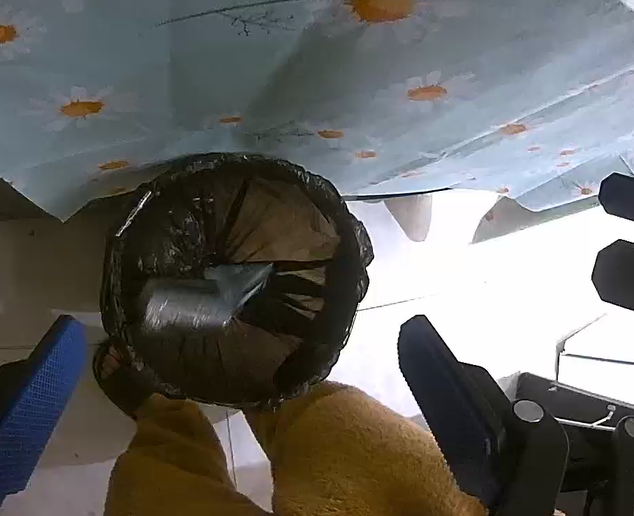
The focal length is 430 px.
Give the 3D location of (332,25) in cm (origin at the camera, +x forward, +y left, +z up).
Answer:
(13.8, -0.8, 8.2)

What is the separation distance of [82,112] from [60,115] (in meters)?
0.012

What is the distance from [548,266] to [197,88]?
147.3 centimetres

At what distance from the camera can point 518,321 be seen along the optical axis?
1.300m

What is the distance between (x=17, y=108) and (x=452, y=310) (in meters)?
1.173

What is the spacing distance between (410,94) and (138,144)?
0.611 ft

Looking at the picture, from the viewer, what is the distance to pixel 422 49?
163mm

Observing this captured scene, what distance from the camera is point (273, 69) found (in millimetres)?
176

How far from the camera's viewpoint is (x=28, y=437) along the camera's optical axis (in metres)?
0.070

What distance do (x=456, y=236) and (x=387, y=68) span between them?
3.488 feet

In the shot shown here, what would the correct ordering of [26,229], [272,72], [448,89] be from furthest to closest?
[26,229] > [448,89] > [272,72]

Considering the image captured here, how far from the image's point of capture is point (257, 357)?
0.455m

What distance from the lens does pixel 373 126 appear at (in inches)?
11.08

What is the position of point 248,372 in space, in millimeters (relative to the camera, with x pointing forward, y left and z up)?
(432, 68, -119)

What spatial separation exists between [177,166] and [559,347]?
153.3cm

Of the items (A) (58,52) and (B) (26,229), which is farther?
(B) (26,229)

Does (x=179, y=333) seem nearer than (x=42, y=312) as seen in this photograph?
Yes

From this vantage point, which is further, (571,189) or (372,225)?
(372,225)

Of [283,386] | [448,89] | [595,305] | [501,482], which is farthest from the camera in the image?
[595,305]

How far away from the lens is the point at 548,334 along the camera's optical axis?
1.373 metres

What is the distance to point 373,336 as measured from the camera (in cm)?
108.6

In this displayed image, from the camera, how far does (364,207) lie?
42.31 inches

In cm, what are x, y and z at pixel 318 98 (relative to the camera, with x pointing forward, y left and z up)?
(22.0, -0.2, 8.4)
